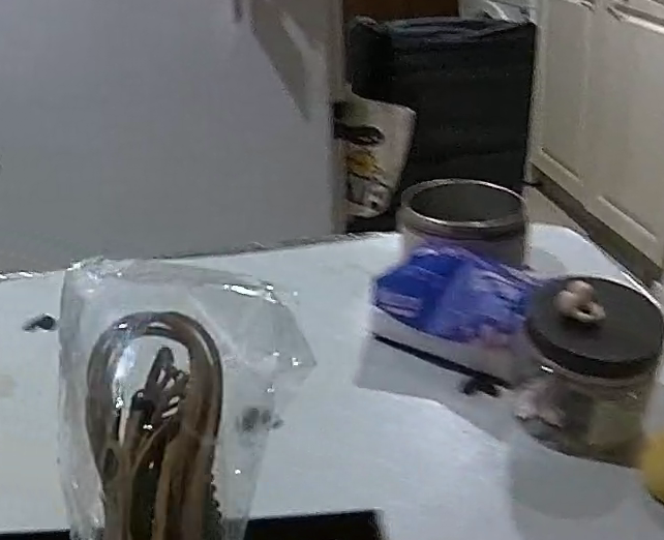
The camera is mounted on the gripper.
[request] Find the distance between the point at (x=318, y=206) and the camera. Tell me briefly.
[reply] Its depth is about 137 cm.
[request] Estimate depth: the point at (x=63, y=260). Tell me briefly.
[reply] Close to 129 cm.
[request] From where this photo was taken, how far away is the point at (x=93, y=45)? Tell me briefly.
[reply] Estimated at 116 cm.
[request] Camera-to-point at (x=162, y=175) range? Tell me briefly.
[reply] The point at (x=162, y=175) sits about 128 cm away.
